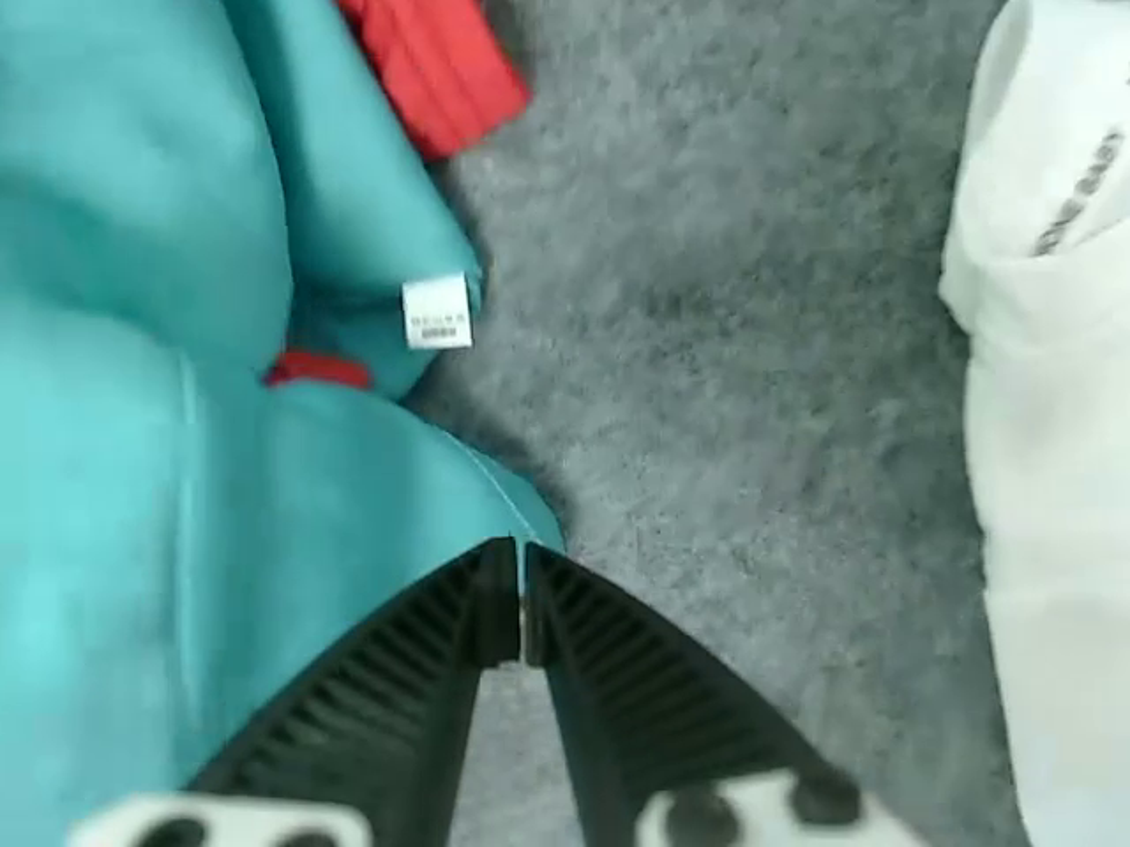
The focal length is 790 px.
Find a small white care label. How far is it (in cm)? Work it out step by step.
Location: (436, 313)
Opposite edges: (433, 279), (440, 347)
Size in pixels = √((440 − 433)² + (347 − 279)²) = 68 px
True size ≈ 1.5 cm
Depth = focal length × true size ÷ size in pixels = 790 × 1.5 ÷ 68 = 17.4 cm
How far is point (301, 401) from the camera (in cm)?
13.4
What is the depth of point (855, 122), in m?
0.17
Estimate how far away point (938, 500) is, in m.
0.18
